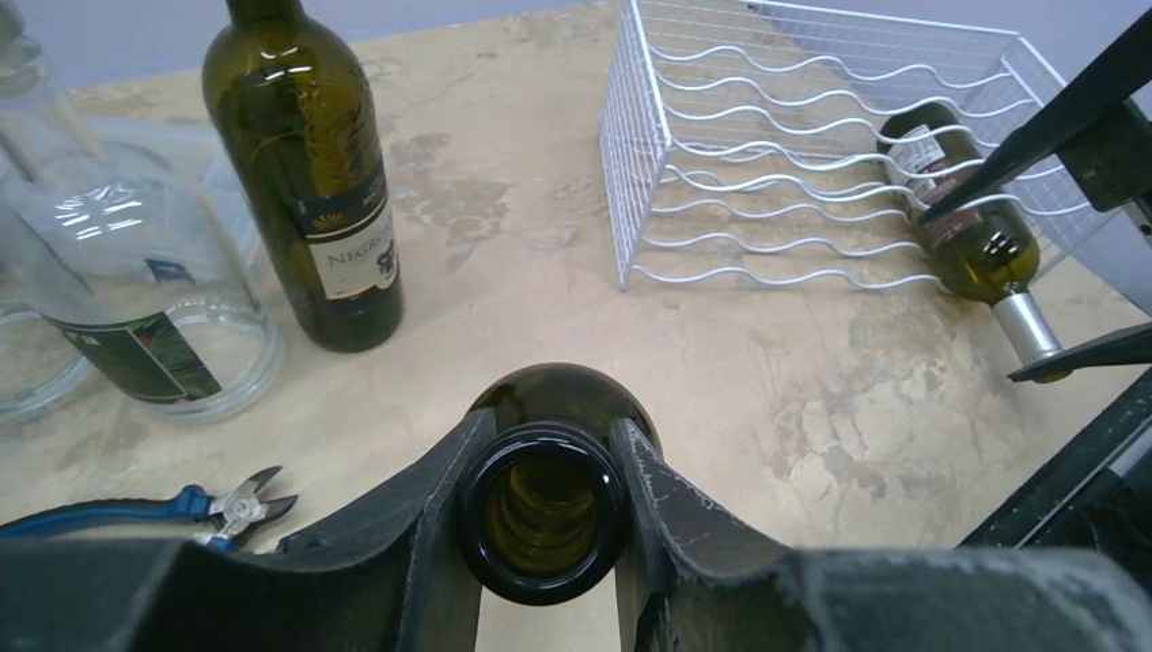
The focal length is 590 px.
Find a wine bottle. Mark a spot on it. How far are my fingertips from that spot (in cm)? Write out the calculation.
Where the fingertips would meet: at (554, 425), depth ~ 14.8 cm
Wine bottle: at (285, 84), depth ~ 25.5 cm
Forward = object depth - fingertip depth = 25.5 - 14.8 = 10.7 cm
Right of the fingertips ~ -12.3 cm
Down from the fingertips ~ -13.1 cm
Total distance = sqrt(forward**2 + right**2 + down**2) = sqrt(10.7**2 + (-12.3)**2 + (-13.1)**2) = 20.9 cm
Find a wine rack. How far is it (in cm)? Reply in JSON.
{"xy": [757, 87], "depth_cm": 66.2}
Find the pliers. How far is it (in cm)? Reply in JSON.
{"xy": [234, 510], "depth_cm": 32.6}
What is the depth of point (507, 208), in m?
0.517
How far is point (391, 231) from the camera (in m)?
0.361
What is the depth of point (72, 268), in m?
0.259
